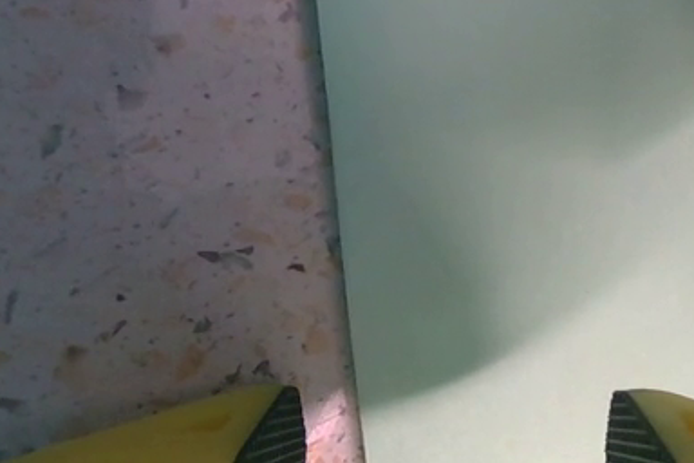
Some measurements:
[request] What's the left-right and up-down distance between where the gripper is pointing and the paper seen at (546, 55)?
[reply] 13 mm right and 39 mm up
